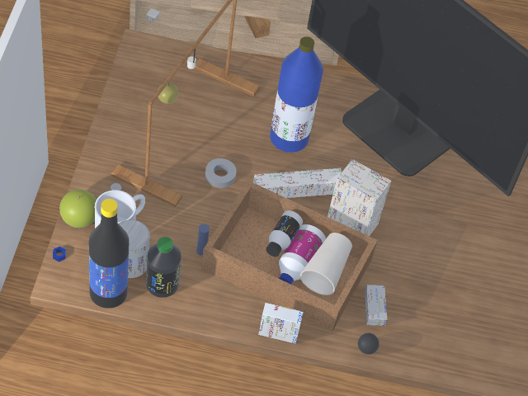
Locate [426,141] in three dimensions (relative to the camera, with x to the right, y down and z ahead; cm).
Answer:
(36.7, -12.7, 289.2)

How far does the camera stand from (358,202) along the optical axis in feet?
8.63

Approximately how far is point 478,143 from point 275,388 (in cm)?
86.0

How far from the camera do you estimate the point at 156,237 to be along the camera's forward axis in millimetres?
2677

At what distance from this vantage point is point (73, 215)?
2.62m

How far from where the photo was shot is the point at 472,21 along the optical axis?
99.34 inches

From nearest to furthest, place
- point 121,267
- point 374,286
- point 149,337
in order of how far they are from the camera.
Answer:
point 121,267 < point 374,286 < point 149,337

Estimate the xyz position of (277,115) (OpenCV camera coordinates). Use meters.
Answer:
(0.029, -0.179, 2.776)

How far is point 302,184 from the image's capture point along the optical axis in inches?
107.93

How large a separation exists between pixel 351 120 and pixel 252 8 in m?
0.91

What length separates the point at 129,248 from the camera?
252.4 centimetres

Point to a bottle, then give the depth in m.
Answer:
(108,259), 2.422 m

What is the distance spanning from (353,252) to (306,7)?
123.9cm

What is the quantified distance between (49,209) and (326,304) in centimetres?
114.4

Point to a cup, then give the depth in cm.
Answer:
(327,265), 256.2 cm

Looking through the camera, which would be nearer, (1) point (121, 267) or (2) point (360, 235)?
(1) point (121, 267)

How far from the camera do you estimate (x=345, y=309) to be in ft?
8.60

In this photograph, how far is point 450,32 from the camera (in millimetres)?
2588

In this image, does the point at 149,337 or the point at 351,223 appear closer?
the point at 351,223
